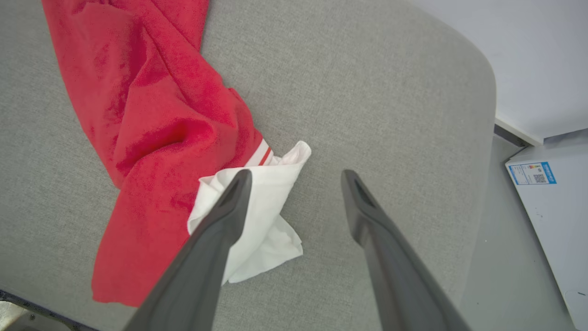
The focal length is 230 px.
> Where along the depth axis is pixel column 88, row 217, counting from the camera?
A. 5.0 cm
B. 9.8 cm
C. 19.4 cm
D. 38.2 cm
C.
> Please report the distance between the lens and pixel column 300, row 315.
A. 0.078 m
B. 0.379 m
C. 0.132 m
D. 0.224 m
D.
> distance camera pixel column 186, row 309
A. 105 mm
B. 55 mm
B.
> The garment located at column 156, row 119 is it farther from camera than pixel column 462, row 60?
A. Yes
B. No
B.
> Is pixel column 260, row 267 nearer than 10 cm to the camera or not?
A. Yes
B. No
B.
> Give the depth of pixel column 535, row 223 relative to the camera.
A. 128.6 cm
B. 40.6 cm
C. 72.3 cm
C.
